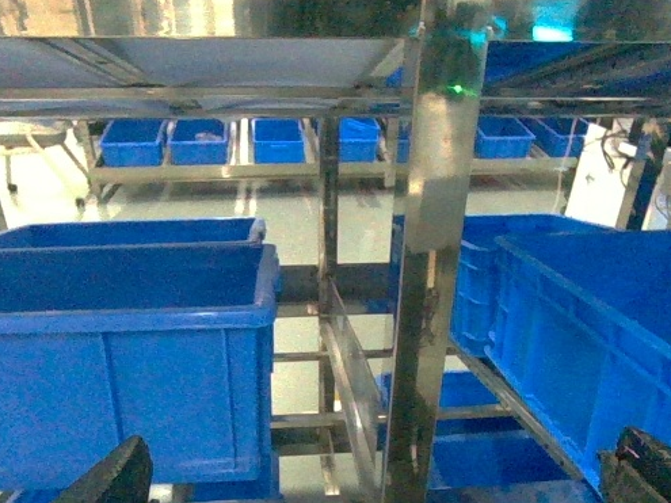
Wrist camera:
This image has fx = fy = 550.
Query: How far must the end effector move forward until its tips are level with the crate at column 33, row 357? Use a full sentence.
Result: The forward offset of the crate at column 33, row 357 from the gripper's fingertips along the gripper's pointing direction is 12.0 inches.
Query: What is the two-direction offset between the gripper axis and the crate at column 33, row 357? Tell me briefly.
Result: The gripper should go 10.0 inches left and 6.9 inches down.
